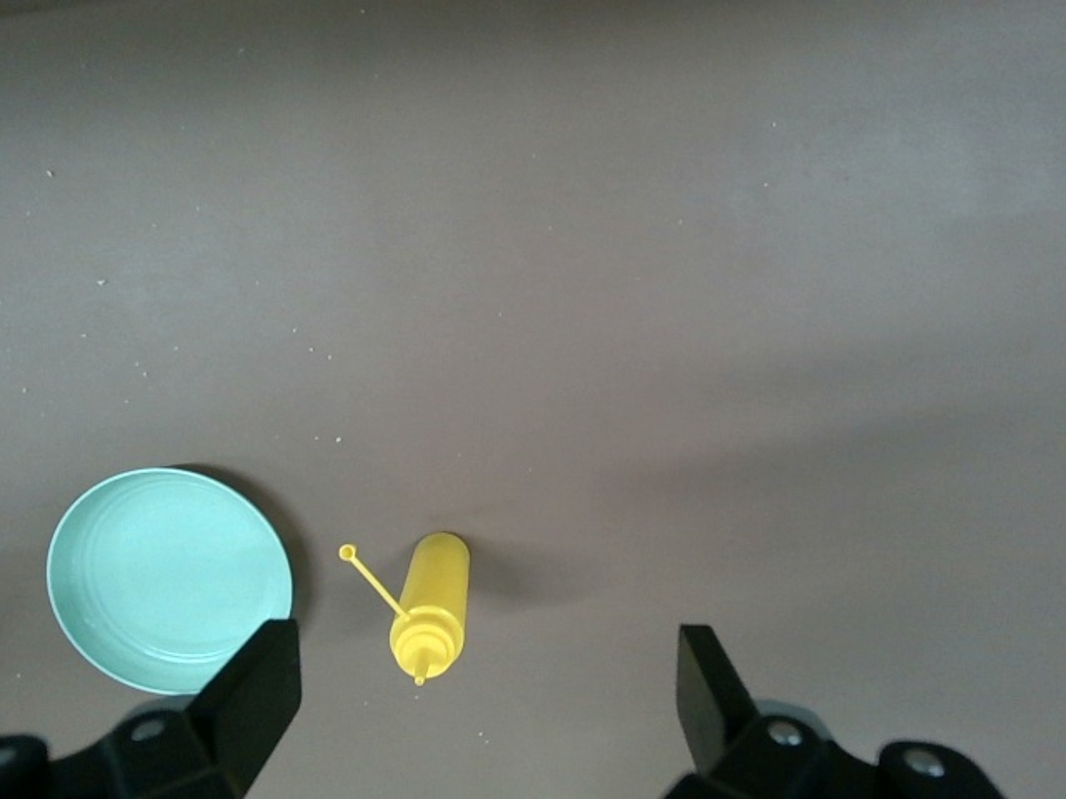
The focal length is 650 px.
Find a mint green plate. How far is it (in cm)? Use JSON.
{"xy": [169, 566], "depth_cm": 54.3}
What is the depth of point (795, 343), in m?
0.526
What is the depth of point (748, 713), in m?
0.113
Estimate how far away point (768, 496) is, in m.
0.547
